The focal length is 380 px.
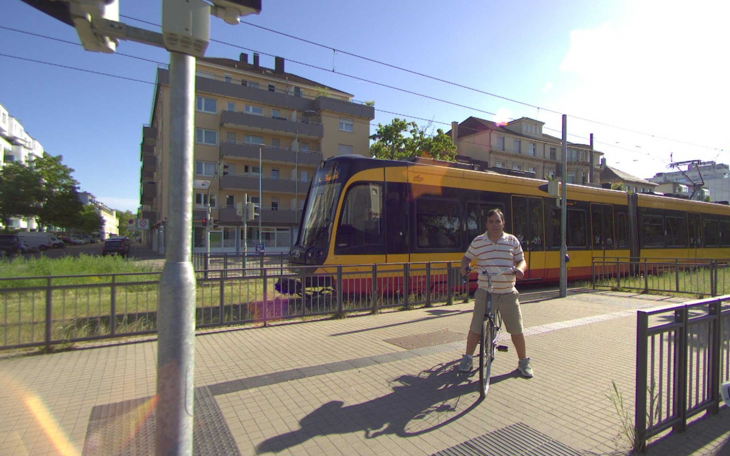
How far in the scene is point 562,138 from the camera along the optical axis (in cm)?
986

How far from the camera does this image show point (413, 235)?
9.25 m

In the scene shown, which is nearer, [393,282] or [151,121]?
[151,121]

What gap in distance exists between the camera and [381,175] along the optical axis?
8.71m

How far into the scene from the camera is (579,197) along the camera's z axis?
42.5ft

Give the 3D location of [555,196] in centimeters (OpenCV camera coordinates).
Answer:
(490, -78, 988)

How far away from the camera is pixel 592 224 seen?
1365 centimetres

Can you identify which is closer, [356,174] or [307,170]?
[307,170]

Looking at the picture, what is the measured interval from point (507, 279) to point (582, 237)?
1062 centimetres

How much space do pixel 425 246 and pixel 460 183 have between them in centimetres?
191

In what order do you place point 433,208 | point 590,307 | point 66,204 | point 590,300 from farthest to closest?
point 66,204 → point 433,208 → point 590,300 → point 590,307

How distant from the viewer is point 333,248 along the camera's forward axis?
8062mm

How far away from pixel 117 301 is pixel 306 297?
13.1 feet

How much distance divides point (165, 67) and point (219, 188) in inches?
1400

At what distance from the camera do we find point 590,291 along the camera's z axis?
964cm

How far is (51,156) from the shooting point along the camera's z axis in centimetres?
5779

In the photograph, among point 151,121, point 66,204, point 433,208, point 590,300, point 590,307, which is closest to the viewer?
point 151,121

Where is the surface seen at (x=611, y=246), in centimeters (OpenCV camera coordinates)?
(885, 65, 1380)

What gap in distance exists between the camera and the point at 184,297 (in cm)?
884

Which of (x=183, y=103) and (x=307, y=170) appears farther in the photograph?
(x=307, y=170)

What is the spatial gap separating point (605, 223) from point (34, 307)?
54.9 ft

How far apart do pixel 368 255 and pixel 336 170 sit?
1909mm

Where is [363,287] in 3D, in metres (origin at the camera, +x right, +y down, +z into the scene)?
(-0.04, 1.25, 8.43)
